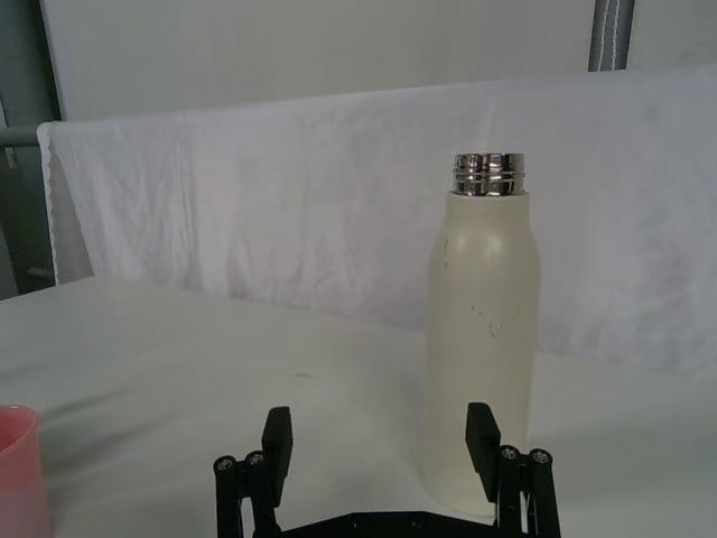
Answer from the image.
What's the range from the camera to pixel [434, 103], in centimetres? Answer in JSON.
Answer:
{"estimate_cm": 56.4}
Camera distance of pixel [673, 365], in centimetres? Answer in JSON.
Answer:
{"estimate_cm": 52.6}
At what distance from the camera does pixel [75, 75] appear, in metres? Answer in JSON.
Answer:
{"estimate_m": 1.165}
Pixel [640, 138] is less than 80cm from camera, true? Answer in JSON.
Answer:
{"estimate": true}
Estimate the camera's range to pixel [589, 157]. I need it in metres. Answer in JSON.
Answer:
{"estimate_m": 0.506}
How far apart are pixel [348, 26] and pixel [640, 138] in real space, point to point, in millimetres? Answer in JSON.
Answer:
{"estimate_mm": 552}
